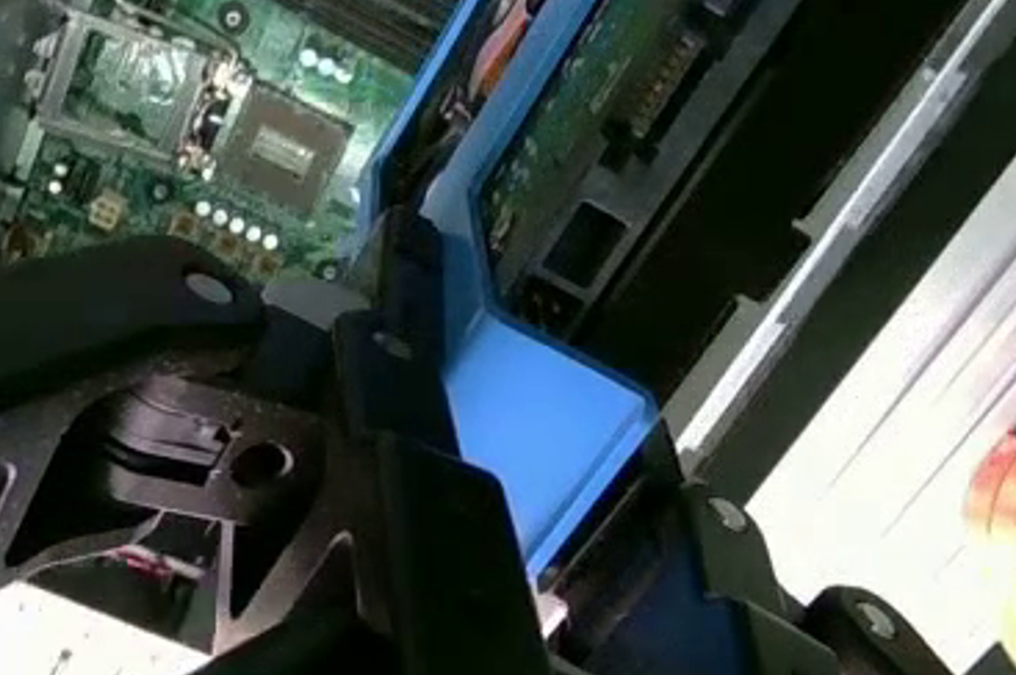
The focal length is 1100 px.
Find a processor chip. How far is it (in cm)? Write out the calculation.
Location: (286, 148)
Edge pixels: (236, 126), (330, 173)
Size in the image = sqrt((330 - 236)^2 + (173 - 126)^2) = 105 px
Physical size: about 4.0 cm
Distance from the camera = focal length * physical size / size in the image = 1100 * 4.0 / 105 = 41.9 cm
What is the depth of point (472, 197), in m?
0.15
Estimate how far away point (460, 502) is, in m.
0.09
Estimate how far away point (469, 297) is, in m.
0.13
